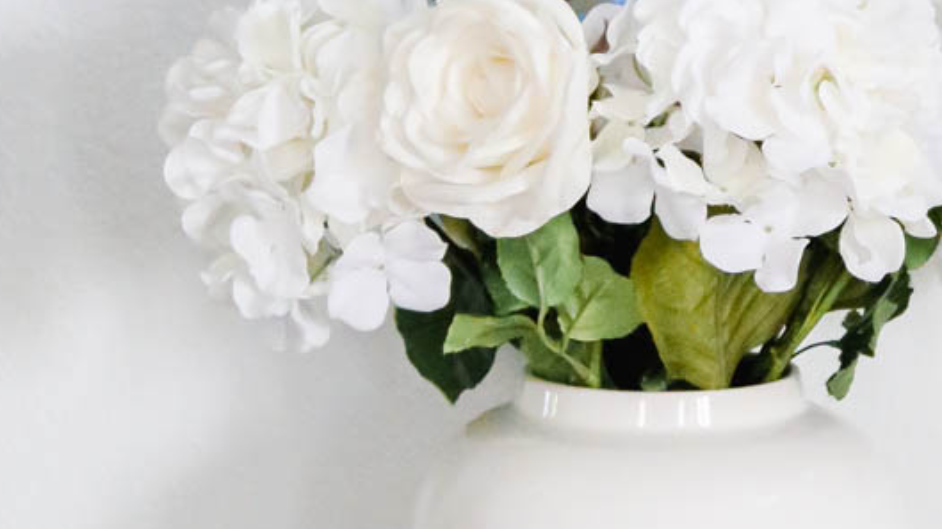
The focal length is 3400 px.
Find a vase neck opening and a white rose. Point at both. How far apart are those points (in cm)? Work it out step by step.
Vase neck opening: pixel (659, 408), depth ≈ 150.2 cm
White rose: pixel (490, 104), depth ≈ 139.4 cm
Offset across the image ≈ 15.1 cm
Depth offset = 150.2 − 139.4 = 10.8 cm
Distance = √(offset across the image² + depth offset²) = √(15.1² + 10.8²) = 18.6 cm
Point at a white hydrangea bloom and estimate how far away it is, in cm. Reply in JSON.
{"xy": [777, 102], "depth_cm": 138.1}
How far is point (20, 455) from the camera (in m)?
1.72
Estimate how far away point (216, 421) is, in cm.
172.0
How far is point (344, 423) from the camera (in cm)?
171.9
